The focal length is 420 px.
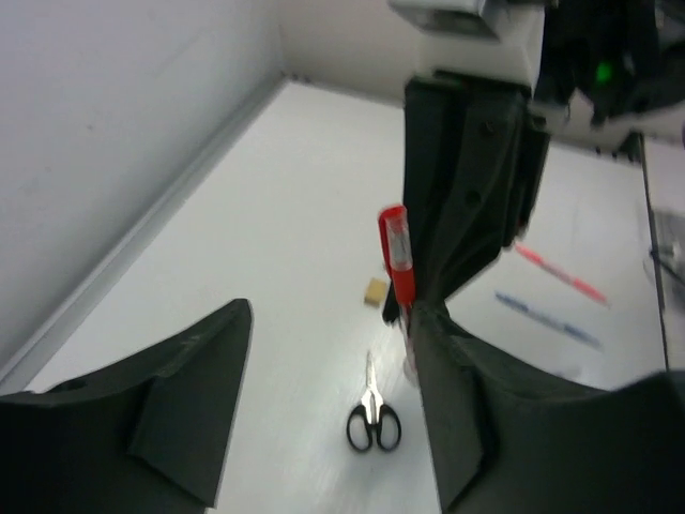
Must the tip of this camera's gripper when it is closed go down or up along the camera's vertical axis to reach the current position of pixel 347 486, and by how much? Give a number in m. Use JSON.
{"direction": "down", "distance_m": 0.208}

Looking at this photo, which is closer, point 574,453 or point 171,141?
point 574,453

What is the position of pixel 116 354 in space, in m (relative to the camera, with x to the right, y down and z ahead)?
(-0.270, 0.109, 0.489)

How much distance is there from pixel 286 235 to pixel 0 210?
334mm

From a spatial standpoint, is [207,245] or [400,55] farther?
[400,55]

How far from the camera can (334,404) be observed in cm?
46.5

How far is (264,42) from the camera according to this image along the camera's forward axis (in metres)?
0.854

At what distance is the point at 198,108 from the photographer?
0.722m

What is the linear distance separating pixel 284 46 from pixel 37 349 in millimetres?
755

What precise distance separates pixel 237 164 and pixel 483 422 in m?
0.689

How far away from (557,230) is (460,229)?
0.511 meters

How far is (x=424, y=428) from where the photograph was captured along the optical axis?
1.486 feet

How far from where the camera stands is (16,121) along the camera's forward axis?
1.464ft

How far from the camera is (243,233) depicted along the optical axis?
610 mm

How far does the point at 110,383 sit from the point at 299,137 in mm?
723

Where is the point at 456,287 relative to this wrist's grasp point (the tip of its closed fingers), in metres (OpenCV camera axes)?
(0.070, -0.002, 0.092)

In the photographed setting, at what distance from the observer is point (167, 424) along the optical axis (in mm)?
84

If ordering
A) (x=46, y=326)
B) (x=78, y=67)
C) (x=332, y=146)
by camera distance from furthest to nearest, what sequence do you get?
1. (x=332, y=146)
2. (x=46, y=326)
3. (x=78, y=67)

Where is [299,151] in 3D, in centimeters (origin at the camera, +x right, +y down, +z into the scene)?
(-8.1, -19.3, 72.9)

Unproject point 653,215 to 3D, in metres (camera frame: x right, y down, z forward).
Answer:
(0.493, -0.075, 0.662)

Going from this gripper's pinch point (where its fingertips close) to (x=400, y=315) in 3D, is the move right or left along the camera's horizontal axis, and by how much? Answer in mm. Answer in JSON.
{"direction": "right", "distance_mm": 36}

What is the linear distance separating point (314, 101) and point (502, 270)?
1.626 ft

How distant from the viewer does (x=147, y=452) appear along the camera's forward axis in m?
0.075

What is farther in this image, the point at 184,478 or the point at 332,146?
the point at 332,146

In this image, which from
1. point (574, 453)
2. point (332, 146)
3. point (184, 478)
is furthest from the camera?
point (332, 146)

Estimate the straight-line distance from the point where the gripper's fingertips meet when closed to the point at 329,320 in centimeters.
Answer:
38.4

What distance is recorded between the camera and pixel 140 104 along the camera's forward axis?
0.600 meters
